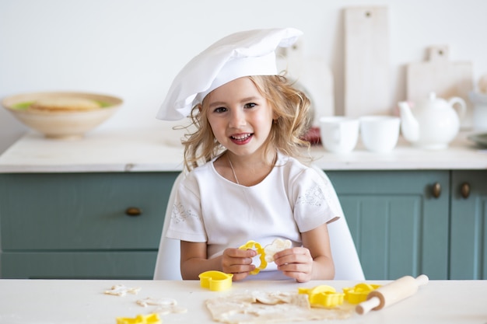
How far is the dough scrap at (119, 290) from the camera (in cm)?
178.2
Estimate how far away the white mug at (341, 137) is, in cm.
261.3
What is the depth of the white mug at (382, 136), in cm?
263.0
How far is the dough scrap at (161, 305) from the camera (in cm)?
172.7
